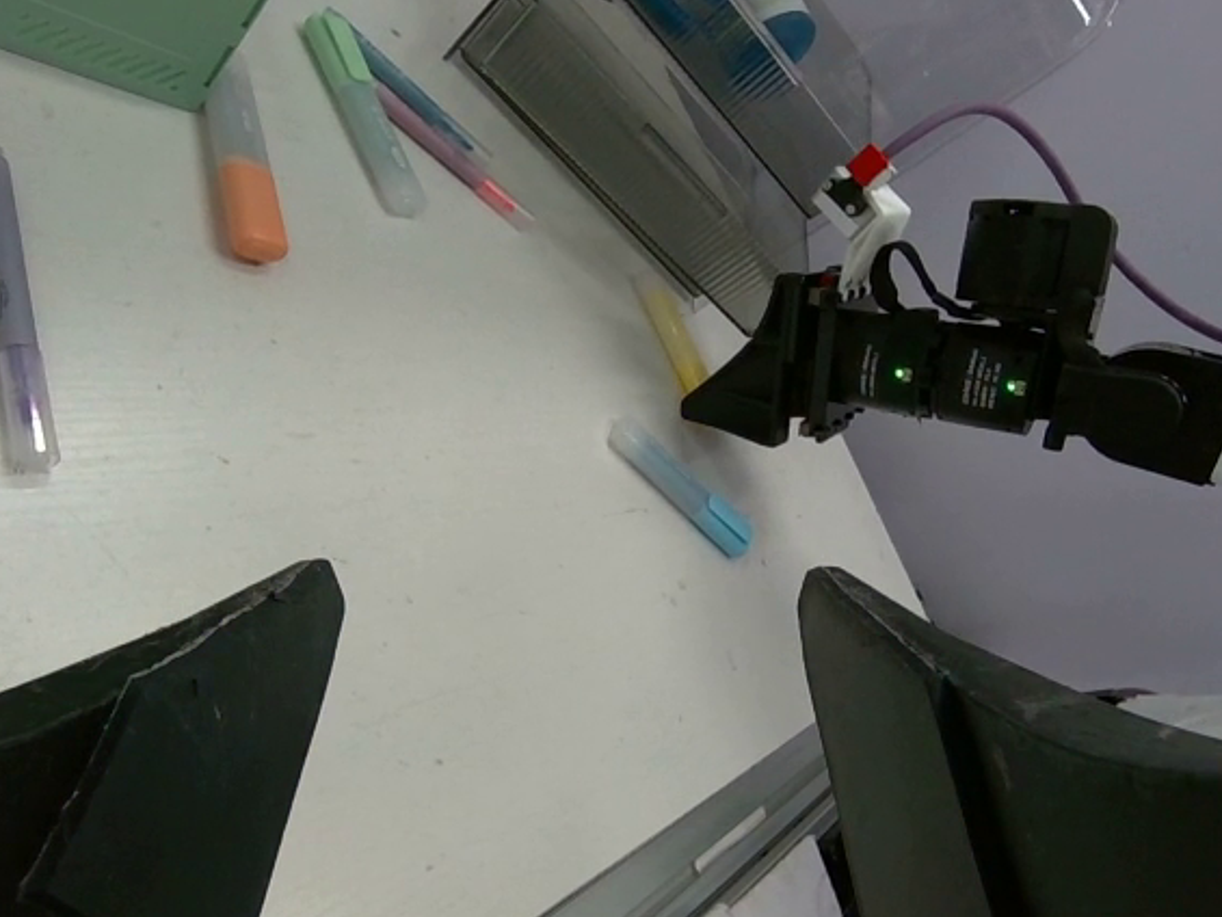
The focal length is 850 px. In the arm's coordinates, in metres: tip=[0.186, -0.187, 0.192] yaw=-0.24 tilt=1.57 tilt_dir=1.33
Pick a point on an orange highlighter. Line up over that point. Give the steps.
Orange highlighter: pixel (254, 219)
Going straight down, the gripper lands at: (144, 811)
Offset right in the picture ≈ -0.044 m (as if seen from straight overhead; perspective puts the point's pixel right of the landing spot)
Offset up in the picture ≈ 0.224 m
Picture right, in the arm's axes = (cos(yaw), sin(yaw)) = (cos(-0.24), sin(-0.24)) = (0.971, -0.238)
Picture up, in the arm's axes = (-sin(yaw), cos(yaw)) = (0.238, 0.971)
Move = offset right · picture right + offset up · picture up = -0.044 · (0.971, -0.238) + 0.224 · (0.238, 0.971) = (0.011, 0.228) m
Goal = tip + move = (0.186, -0.187) + (0.011, 0.228) = (0.197, 0.041) m
Distance to move = √(0.011² + 0.228²) = 0.228 m
Lined up already (within 0.02 m)? 0.228 ≥ 0.02, so no
